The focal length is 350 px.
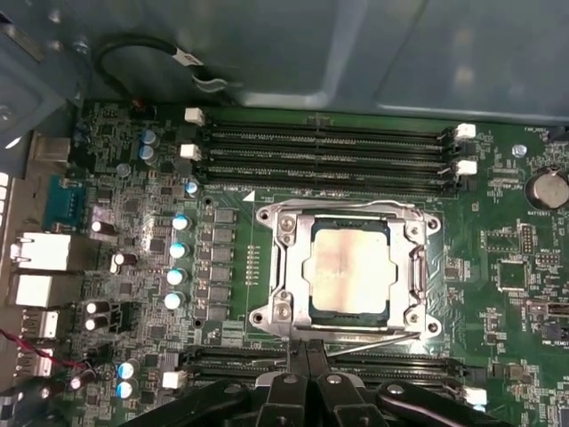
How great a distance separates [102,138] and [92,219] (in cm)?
4.7

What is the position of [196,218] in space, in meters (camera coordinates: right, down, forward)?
(-0.047, 0.001, 0.196)

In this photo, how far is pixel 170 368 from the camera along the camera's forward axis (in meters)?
0.170

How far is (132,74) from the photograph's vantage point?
0.174m

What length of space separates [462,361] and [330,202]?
0.364 ft

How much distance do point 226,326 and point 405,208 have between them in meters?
0.117

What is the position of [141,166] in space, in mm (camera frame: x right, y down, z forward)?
(-80, -29, 200)

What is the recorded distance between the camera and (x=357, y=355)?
18.4cm

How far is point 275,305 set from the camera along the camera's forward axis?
7.26 inches

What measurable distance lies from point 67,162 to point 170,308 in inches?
3.53

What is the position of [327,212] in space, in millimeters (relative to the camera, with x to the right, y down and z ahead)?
(25, -3, 196)

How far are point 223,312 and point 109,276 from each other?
0.066 meters

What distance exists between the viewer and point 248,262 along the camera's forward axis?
19.2 cm

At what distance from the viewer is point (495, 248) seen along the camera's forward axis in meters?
0.196

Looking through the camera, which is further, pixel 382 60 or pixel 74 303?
pixel 74 303

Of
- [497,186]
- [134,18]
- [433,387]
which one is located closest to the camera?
[134,18]

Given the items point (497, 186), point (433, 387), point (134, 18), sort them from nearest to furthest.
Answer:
point (134, 18) < point (433, 387) < point (497, 186)

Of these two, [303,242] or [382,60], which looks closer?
[382,60]

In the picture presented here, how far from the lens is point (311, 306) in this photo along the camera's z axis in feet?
0.609

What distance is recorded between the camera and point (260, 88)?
7.63 inches

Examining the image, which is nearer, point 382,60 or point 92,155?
point 382,60

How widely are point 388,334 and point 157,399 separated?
124 mm

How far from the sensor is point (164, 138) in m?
0.203
